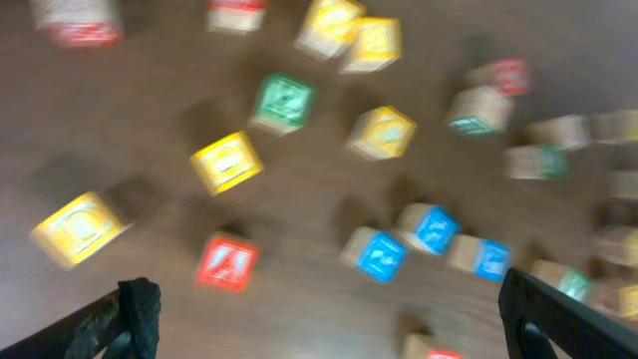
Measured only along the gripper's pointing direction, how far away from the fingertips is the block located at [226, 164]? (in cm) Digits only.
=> 12.5
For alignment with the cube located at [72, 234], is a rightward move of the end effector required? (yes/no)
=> No
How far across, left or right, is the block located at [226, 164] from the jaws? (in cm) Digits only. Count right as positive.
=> -6.0
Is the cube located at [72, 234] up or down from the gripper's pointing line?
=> down
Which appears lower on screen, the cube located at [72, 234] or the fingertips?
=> The fingertips
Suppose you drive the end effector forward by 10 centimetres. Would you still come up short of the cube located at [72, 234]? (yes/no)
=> No
